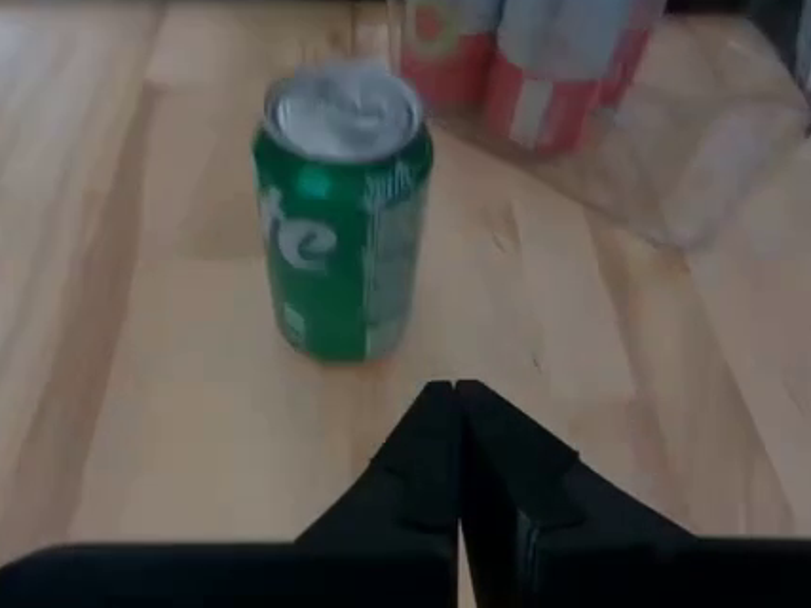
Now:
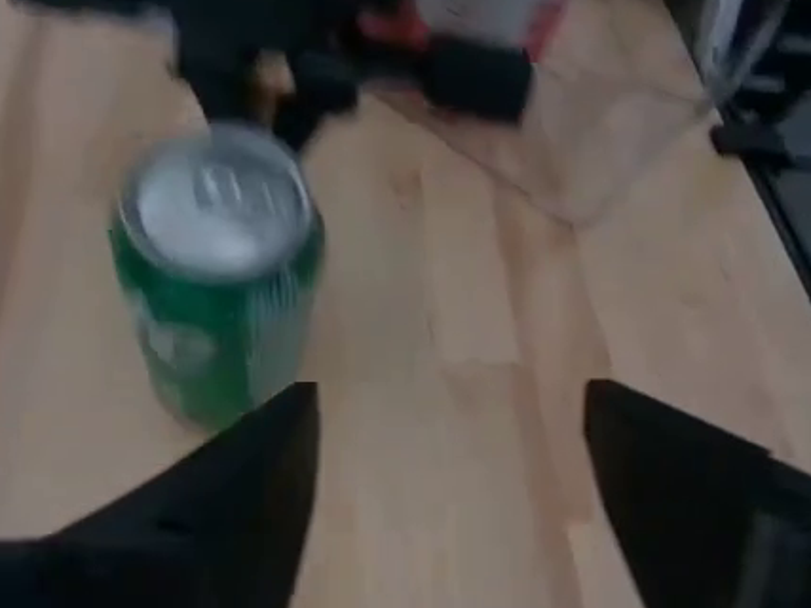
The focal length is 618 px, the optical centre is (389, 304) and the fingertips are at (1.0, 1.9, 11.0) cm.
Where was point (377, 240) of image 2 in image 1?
[473, 277]
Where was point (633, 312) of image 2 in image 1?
[761, 341]
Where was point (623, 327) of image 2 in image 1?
[755, 362]
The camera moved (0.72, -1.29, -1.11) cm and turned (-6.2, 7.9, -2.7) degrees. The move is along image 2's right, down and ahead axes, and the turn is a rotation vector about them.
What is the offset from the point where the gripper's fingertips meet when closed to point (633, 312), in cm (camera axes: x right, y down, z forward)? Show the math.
Same point in image 1: (761, 341)
Lens distortion: small
Without the rotation = (761, 341) rotated by (6.2, -7.9, 2.7) degrees = (652, 288)
Disparity in y = 288 − 312 = -24 px
Pixels from centre = 288 − 304 = -16 px
Depth = (focal length × move down − pixels from centre × move ahead) ÷ disparity = (618 × (-1.29) − (-16) × (-1.11)) ÷ (-24) = (-797.22 − 17.76) ÷ (-24) = -814.98 ÷ (-24) = 34.0 cm
Right of the camera = (x − centre x) × depth ÷ focal length = (633 − 389) × 34.0 ÷ 618 = 13.4 cm
Down from the camera = (y − centre y) × depth ÷ focal length = (312 − 304) × 34.0 ÷ 618 = 0.4 cm
From the fingertips = (right, down, depth) − fingertips = (13.4, 0.4, 34.0) − (1.0, 1.9, 11.0) = (12.4, -1.5, 23.0) cm
Would closing now pinch that exact spot? no
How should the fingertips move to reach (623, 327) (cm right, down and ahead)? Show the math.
Same point in image 1: (755, 362)
Lens distortion: small
Without the rotation = (755, 362) rotated by (6.2, -7.9, 2.7) degrees = (645, 307)
Disparity in x = 645 − 623 = 22 px
Pixels from centre = 645 − 389 = 256 px
Depth = (focal length × move right − pixels from centre × move ahead) ÷ disparity = (618 × 0.72 − 256 × (-1.11)) ÷ 22 = (444.96 − (-284.16)) ÷ 22 = 729.12 ÷ 22 = 33.1 cm
Right of the camera = (x − centre x) × depth ÷ focal length = (623 − 389) × 33.1 ÷ 618 = 12.5 cm
Down from the camera = (y − centre y) × depth ÷ focal length = (327 − 304) × 33.1 ÷ 618 = 1.2 cm
From the fingertips = (right, down, depth) − fingertips = (12.5, 1.2, 33.1) − (1.0, 1.9, 11.0) = (11.5, -0.7, 22.1) cm
Would closing now pinch that exact spot? no
